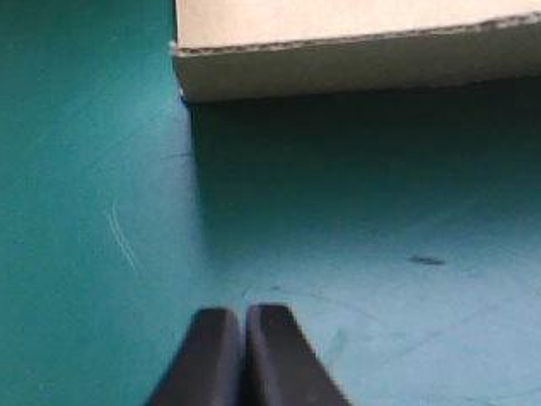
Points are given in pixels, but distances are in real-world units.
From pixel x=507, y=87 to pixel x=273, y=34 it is 7 cm.
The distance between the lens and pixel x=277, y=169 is 25 cm.
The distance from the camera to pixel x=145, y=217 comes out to 24 cm.
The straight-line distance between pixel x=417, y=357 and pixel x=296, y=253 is 4 cm.
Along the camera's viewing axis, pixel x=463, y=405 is 23 cm out.
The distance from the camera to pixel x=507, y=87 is 26 cm.
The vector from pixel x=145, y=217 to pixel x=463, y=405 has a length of 10 cm.
